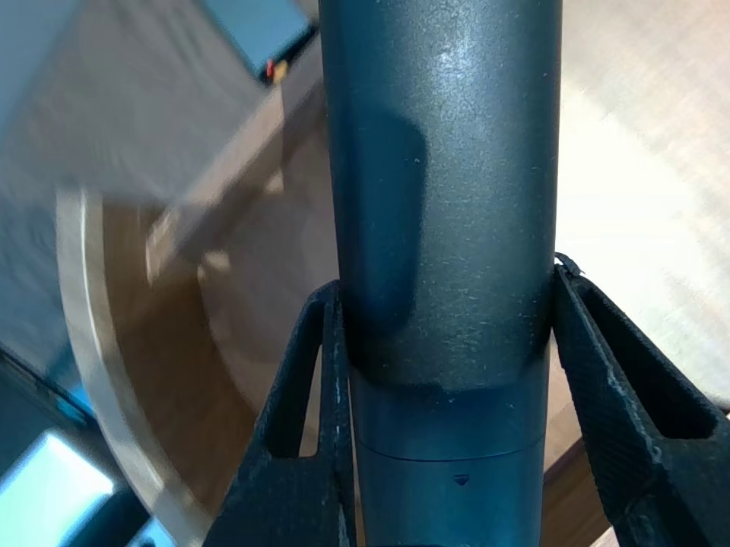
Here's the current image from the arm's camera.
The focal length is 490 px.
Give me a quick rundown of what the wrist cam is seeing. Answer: A dark, blue-tinted cylinder runs from top to bottom of the view, with a black gripper finger on each side of it. Behind it is a blurry background with a curved, wood-toned piece on the left and a pale, bright area on the right.
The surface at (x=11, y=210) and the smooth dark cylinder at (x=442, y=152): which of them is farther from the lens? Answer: The surface at (x=11, y=210)
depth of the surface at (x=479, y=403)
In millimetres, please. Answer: Approx. 100 mm
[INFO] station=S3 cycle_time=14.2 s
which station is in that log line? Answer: Station S3
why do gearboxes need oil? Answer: Oil cuts friction and wear between the gear teeth and helps carry heat away.
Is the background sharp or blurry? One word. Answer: Blurry
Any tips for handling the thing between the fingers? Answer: Keep a firm, even grip on both sides of it so the rounded body doesn't roll or slip.
